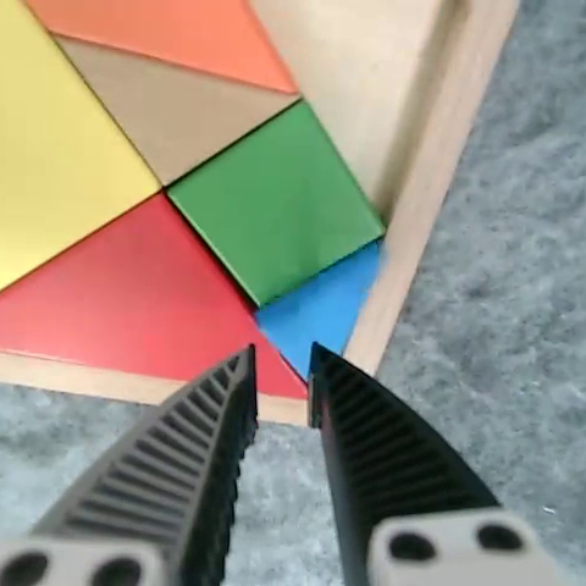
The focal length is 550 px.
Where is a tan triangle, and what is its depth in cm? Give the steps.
Pixel: (172, 116)
Edge pixels: (150, 168), (177, 65)
Size in pixels = √((177 − 150)² + (168 − 65)²) = 106 px
Actual size ≈ 2.2 cm
Depth = focal length × actual size ÷ size in pixels = 550 × 2.2 ÷ 106 = 11.4 cm
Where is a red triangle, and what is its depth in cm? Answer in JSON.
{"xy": [111, 305], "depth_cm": 13.6}
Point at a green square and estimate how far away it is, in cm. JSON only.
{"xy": [275, 202], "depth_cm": 12.5}
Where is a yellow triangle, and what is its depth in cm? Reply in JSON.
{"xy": [15, 159], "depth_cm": 11.8}
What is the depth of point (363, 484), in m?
0.088
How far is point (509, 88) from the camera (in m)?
0.128
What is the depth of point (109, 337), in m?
0.141
